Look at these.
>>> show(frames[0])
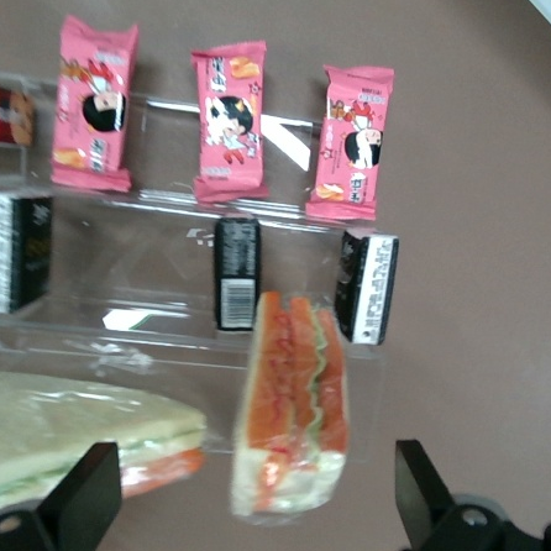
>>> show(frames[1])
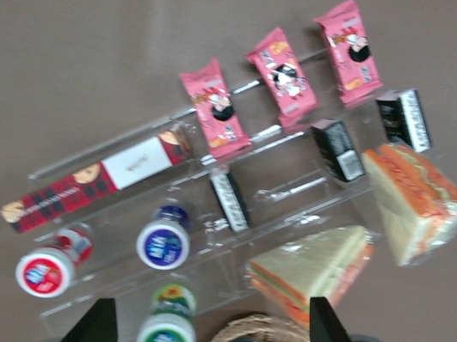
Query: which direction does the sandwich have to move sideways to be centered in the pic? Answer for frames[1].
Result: Left
